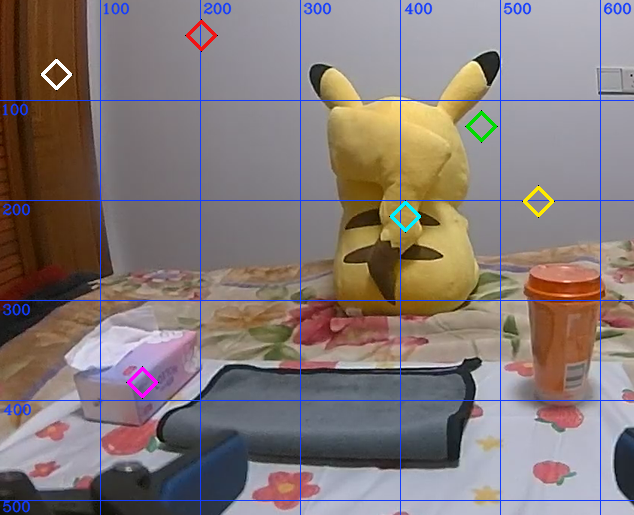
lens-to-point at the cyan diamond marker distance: 2.7 feet
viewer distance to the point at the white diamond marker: 6.2 feet
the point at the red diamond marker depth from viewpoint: 6.4 feet
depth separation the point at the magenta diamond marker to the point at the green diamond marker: 3.9 feet
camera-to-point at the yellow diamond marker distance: 5.8 feet
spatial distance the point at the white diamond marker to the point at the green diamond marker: 5.2 feet
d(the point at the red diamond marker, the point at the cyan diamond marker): 4.8 feet
